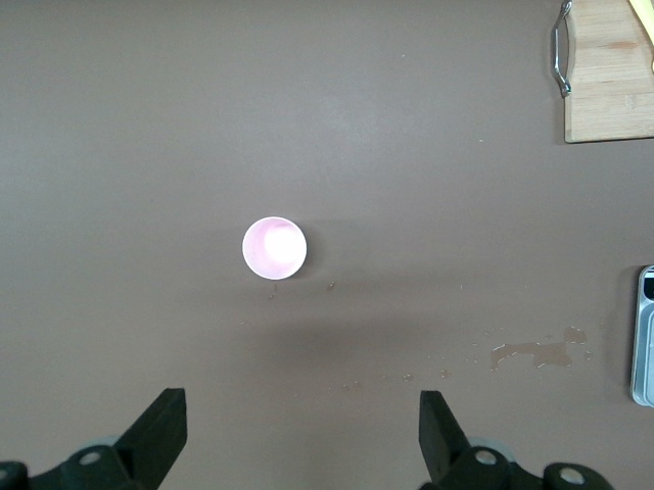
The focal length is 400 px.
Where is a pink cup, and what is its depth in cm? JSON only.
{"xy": [273, 242], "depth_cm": 54.6}
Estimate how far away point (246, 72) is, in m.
0.525
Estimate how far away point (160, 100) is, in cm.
53.2
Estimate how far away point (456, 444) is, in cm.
11.4
